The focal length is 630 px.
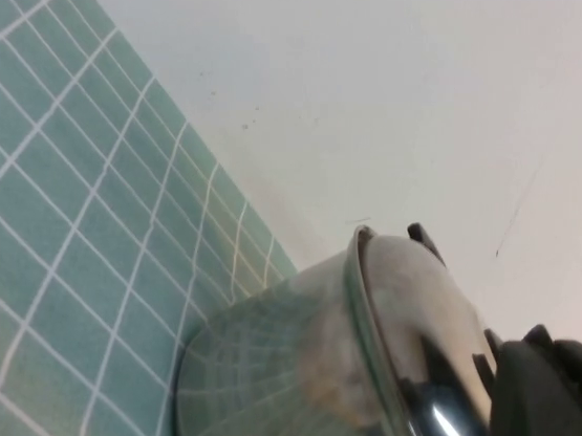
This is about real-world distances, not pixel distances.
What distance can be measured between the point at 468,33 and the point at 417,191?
16.0 centimetres

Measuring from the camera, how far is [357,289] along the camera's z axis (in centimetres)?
33.5

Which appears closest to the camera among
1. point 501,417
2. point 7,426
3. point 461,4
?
point 501,417

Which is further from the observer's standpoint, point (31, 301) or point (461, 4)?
point (461, 4)

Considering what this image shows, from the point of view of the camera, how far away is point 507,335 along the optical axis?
29.23 inches

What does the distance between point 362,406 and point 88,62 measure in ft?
1.049

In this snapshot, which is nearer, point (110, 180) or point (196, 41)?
point (110, 180)

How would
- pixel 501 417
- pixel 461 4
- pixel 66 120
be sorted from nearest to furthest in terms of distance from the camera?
pixel 501 417 → pixel 66 120 → pixel 461 4

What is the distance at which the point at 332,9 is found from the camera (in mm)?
542

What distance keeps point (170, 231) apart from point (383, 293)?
18.6cm

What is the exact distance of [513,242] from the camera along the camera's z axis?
67.1 centimetres

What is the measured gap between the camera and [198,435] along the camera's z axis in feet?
1.122

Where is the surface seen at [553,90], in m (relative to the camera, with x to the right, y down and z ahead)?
(0.239, -0.116, 0.580)

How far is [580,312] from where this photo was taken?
28.54 inches

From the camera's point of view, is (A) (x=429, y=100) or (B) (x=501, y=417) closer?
(B) (x=501, y=417)

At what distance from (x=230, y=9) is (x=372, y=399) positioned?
14.55 inches

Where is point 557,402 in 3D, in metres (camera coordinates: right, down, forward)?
(0.036, 0.025, 0.086)

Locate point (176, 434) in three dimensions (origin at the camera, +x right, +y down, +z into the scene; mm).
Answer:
(-63, 121, 353)

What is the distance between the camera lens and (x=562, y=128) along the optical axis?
600mm

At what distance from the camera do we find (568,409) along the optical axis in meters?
0.085

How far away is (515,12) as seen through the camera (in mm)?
543

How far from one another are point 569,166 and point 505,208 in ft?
0.235

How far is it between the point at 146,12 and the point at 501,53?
309 mm
